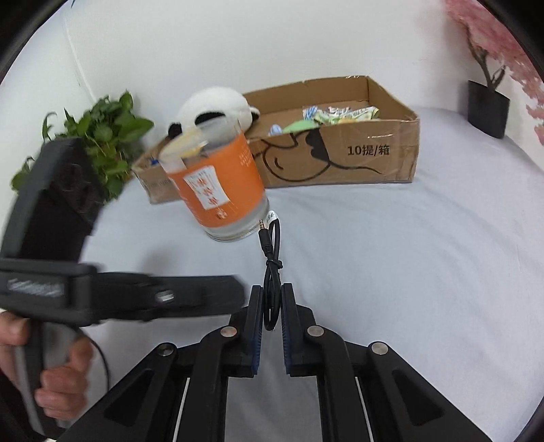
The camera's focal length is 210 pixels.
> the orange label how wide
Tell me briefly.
About 0.071 m, judging by the image.
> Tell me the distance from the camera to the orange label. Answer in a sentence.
I'd estimate 0.163 m.
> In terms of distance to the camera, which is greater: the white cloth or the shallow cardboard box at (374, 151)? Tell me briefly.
Looks like the shallow cardboard box.
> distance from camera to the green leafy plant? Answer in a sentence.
The depth is 0.434 m.
